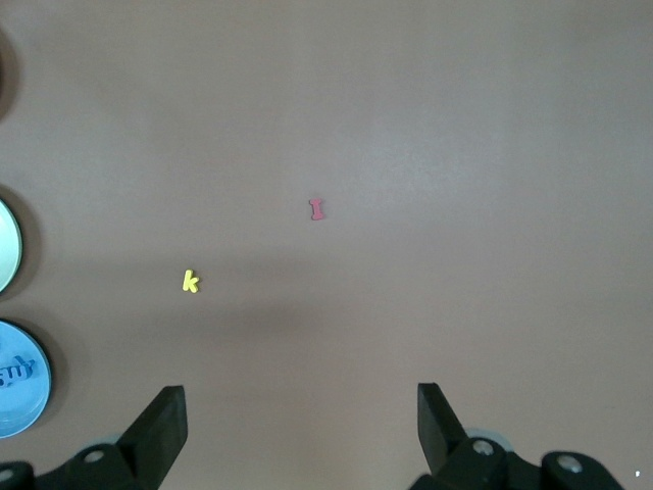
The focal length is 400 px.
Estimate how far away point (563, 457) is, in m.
0.097
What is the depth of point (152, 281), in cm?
62.2
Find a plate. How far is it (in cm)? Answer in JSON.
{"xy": [26, 378], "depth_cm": 64.1}
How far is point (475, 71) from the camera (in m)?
0.576
